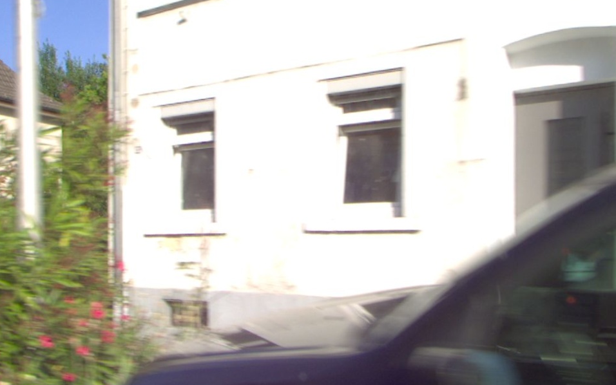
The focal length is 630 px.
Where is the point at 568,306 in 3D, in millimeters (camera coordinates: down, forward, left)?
(259, 1515, -600)

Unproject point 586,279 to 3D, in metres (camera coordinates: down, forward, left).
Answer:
(0.19, 1.46, -0.62)

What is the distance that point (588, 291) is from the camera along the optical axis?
1529 mm

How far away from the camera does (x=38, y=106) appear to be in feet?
13.4

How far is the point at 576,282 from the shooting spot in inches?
57.9

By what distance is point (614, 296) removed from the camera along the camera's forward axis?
1445 mm

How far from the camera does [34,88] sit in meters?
4.03

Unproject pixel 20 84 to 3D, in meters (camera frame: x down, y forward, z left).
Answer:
(-0.67, 4.00, 1.86)

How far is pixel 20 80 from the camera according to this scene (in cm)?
402

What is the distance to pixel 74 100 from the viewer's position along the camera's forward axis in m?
4.40

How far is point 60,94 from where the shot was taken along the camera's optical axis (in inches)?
171

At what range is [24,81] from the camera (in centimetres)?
403
